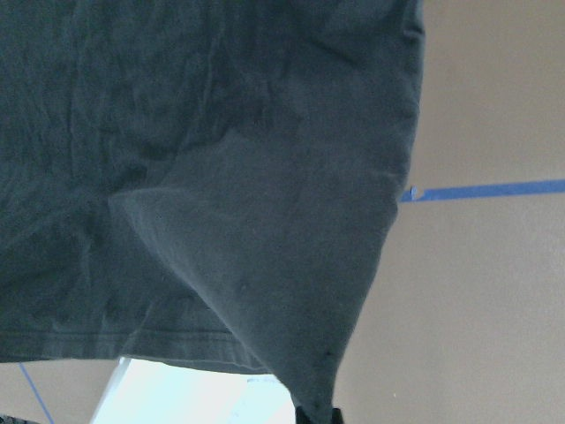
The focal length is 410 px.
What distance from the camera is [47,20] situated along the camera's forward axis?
0.324 metres

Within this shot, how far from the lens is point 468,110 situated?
291 millimetres

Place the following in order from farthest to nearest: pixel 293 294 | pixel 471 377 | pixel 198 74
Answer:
1. pixel 471 377
2. pixel 198 74
3. pixel 293 294

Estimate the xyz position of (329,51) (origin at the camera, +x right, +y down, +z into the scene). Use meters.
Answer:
(0.031, -0.108, 0.278)

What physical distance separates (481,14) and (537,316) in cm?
24.0

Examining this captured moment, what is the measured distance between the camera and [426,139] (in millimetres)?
308

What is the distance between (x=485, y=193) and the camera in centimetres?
31.0

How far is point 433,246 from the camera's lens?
342 millimetres

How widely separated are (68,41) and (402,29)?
25.6 cm

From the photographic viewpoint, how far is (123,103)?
12.67 inches

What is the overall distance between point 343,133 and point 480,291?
0.185 m

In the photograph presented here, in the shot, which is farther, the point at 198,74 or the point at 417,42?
the point at 198,74

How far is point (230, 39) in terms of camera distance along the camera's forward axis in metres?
0.291

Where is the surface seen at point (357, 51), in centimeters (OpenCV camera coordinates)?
(5.0, -10.8, 27.7)

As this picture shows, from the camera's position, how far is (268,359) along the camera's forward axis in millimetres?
170

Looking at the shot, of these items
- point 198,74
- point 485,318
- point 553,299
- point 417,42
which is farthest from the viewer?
point 485,318

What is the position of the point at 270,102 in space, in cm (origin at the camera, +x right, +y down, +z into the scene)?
(-0.9, -7.6, 28.9)

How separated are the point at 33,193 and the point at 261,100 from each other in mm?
225

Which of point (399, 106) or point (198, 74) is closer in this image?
point (399, 106)

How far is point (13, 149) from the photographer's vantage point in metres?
0.362

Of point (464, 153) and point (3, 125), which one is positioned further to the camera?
point (3, 125)

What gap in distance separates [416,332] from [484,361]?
0.208ft

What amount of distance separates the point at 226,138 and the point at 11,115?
20.7 cm
